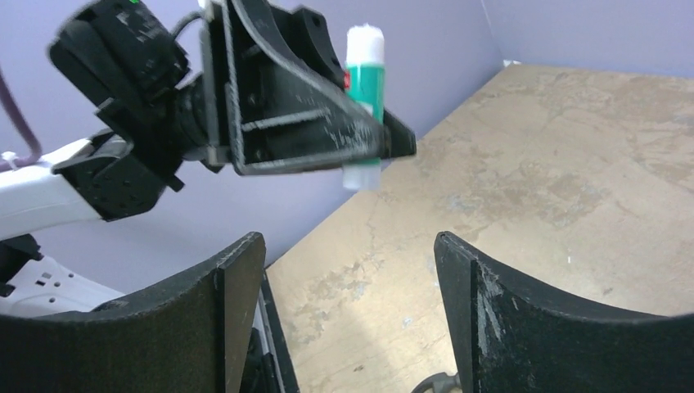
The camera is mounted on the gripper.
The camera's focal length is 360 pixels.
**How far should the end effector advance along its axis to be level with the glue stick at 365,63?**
7.5 cm

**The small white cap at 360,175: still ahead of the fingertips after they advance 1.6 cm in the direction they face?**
yes

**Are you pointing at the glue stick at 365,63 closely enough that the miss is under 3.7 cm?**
no

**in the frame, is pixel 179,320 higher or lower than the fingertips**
lower

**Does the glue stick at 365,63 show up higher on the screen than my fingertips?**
yes

